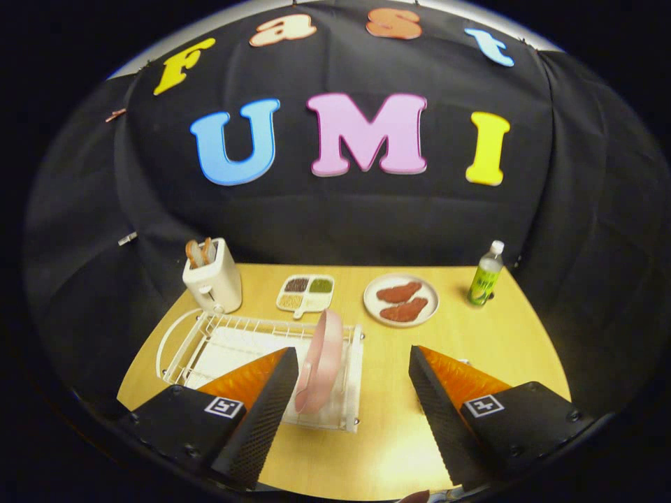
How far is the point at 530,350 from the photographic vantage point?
0.322 m

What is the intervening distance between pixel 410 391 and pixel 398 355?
0.096 metres

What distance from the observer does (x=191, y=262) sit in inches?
20.60

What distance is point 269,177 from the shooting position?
0.666 m

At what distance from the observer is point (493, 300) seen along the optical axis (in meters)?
0.494

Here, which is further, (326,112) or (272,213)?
(272,213)

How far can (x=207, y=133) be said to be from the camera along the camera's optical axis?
22.32 inches

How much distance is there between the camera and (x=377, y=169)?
64.4cm

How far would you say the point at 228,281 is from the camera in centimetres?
53.5

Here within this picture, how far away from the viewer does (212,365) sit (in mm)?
394

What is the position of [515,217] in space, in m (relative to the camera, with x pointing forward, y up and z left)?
(0.695, 0.166, -0.705)

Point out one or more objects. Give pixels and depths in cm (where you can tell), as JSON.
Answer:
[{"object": "white wire dish rack", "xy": [212, 342]}, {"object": "pink plate", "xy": [319, 363]}, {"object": "green bottle", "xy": [485, 275], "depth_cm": 43.9}]

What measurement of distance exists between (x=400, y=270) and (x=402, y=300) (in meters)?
0.155

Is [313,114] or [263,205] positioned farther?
[263,205]

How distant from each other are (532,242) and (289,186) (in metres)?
1.012

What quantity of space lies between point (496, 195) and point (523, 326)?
536 mm

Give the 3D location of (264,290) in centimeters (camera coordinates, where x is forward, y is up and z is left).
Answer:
(64.5, -12.8, 21.1)

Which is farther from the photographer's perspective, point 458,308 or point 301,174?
point 301,174
